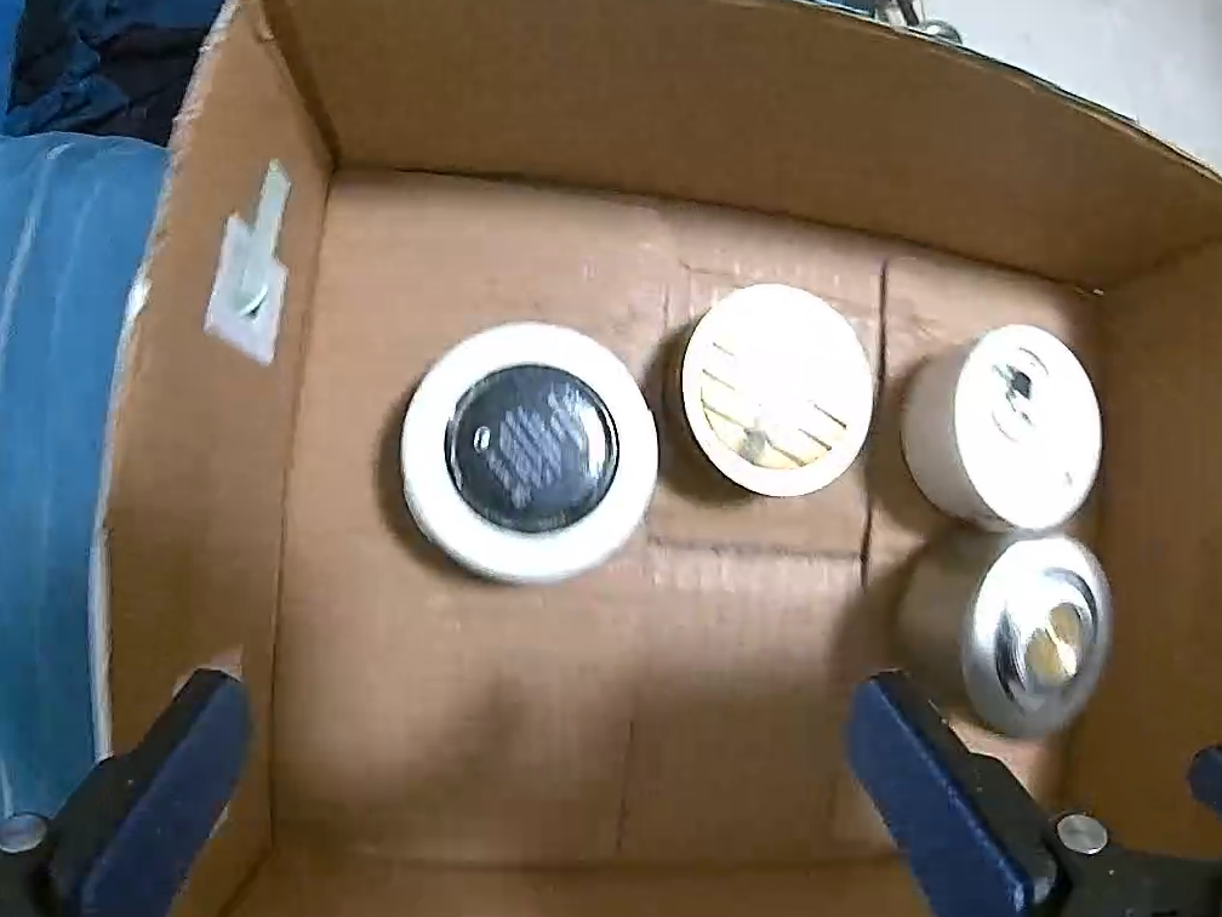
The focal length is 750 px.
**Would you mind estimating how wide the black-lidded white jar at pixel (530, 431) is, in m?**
0.074m.

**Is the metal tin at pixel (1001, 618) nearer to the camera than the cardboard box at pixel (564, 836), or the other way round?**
The metal tin.

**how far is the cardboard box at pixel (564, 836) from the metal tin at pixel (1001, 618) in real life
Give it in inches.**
6.3in.

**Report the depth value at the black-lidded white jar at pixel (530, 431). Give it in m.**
0.213m.

